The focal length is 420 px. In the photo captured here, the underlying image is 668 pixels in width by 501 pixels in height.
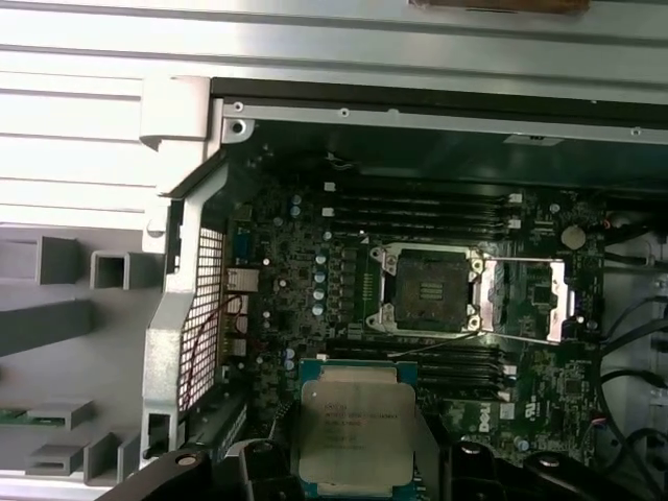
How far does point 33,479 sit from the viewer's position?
35.2cm

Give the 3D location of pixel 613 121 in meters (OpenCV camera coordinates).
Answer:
(0.130, -0.063, 0.190)

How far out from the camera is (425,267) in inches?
13.30

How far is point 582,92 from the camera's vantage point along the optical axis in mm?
364

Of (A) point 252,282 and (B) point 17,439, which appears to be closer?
(A) point 252,282

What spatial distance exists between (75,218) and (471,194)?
0.342 m

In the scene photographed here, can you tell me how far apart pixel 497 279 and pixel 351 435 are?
0.755 feet

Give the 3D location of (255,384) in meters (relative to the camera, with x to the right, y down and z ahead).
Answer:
(-0.064, 0.105, 0.339)

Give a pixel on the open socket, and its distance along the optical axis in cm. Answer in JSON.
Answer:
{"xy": [428, 287], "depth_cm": 33.8}

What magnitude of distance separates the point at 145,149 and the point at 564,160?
0.331 m

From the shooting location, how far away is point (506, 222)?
1.072 ft

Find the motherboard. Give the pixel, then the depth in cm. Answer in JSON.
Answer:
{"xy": [287, 261], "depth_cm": 34.1}

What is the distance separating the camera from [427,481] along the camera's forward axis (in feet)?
0.414

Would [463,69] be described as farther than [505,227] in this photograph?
Yes

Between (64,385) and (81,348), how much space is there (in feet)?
0.117

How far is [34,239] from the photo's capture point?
0.319m

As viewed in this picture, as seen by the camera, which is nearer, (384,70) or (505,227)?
(505,227)

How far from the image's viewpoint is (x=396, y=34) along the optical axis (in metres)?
0.368

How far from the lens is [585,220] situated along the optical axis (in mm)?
341
